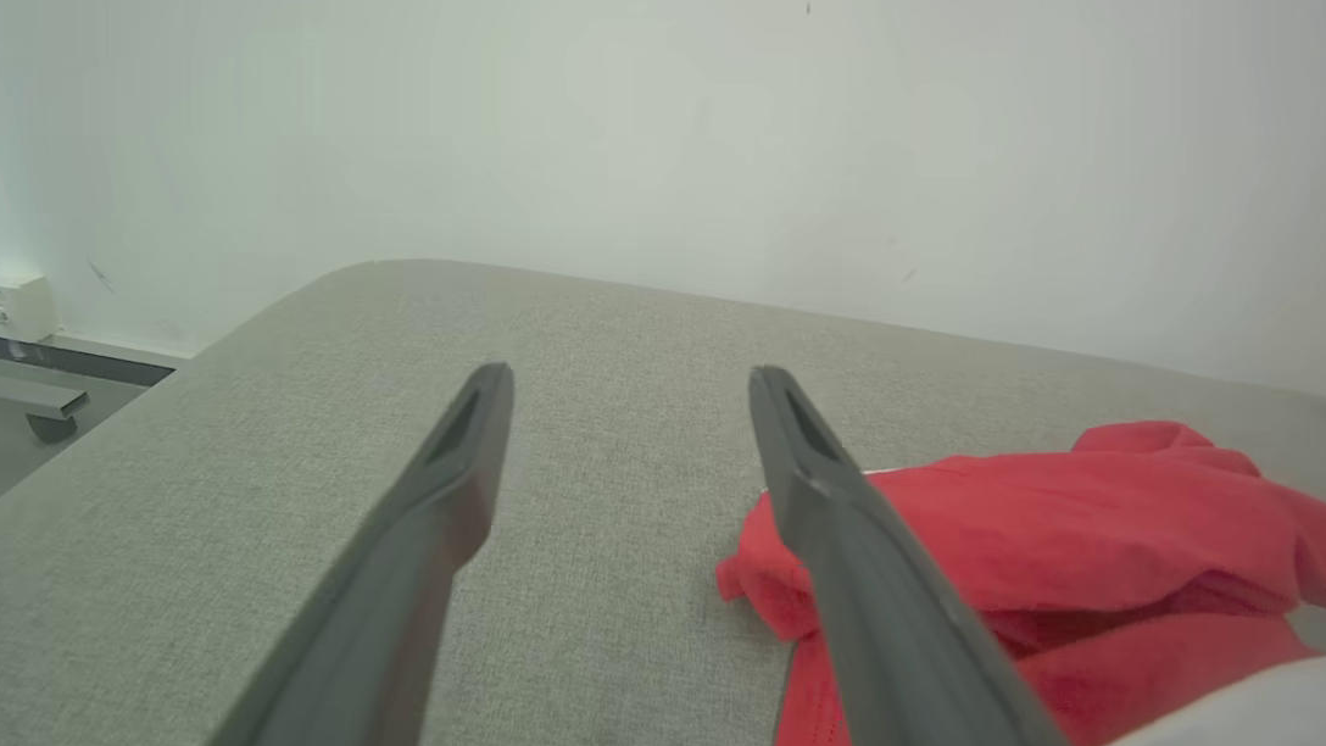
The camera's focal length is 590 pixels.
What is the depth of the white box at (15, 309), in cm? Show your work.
Physical size ≈ 10.2 cm
Edges: (3, 269), (25, 340)
Size in the image = √((25 - 3)² + (340 - 269)²) = 74 px
Depth = focal length × physical size / size in the image = 590 × 10.2 / 74 = 81.3 cm
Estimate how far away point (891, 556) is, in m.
0.070
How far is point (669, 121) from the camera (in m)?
0.628
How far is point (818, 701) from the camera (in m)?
0.204
